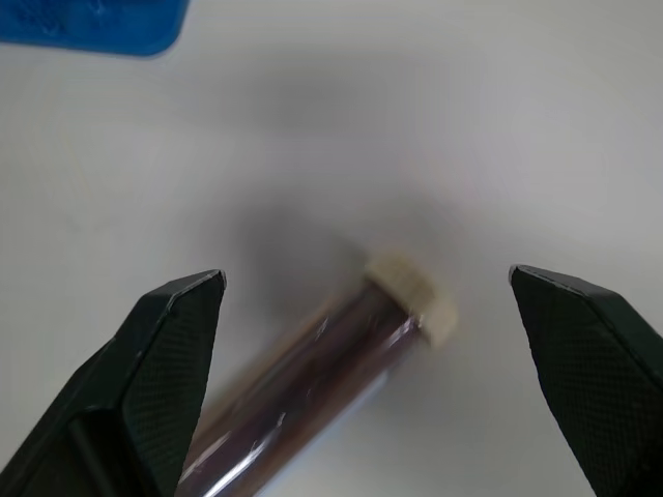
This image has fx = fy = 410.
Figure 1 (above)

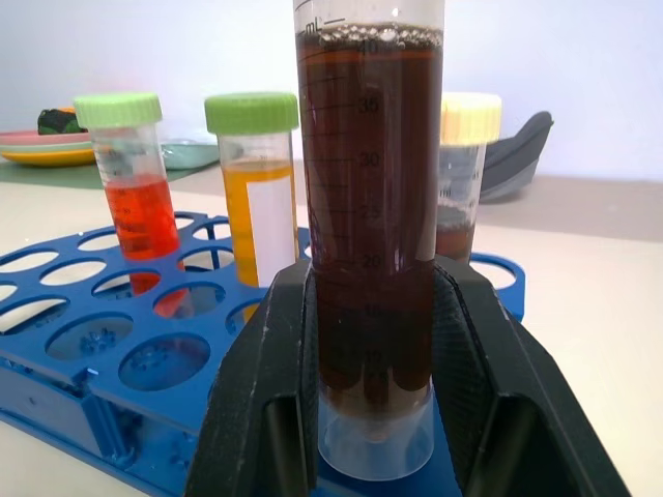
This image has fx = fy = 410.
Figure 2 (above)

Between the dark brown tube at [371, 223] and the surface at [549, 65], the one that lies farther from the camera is the surface at [549, 65].
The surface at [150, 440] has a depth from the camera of 14 cm.
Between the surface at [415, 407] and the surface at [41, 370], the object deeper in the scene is the surface at [41, 370].
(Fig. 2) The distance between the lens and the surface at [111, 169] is 19 cm.
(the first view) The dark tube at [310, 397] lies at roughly 12 cm from the camera.
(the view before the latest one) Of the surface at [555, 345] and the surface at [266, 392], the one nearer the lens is the surface at [555, 345].
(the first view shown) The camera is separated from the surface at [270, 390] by 12 cm.
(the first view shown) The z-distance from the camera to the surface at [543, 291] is 9 cm.
